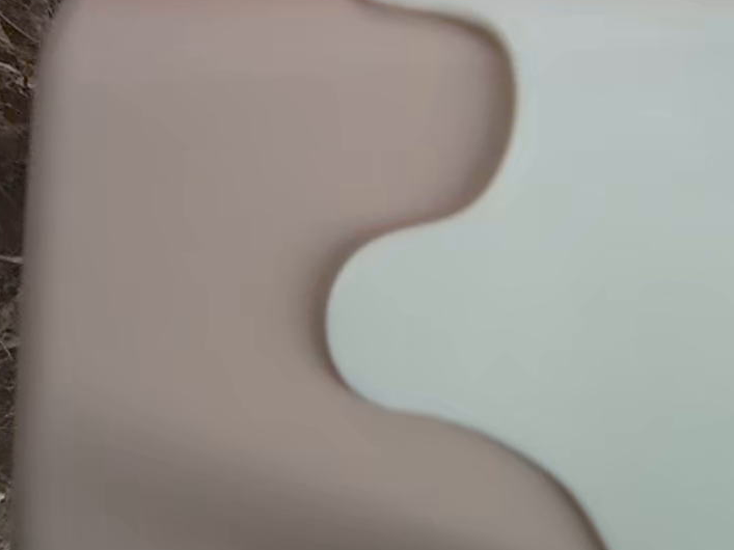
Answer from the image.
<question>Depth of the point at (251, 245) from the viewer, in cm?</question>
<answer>Its depth is about 7.6 centimeters.</answer>
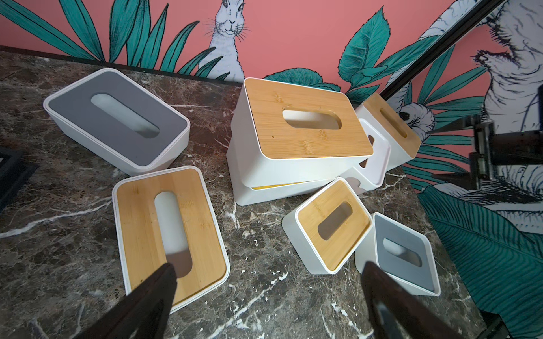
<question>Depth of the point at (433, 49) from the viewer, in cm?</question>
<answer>Its depth is about 62.5 centimeters.</answer>
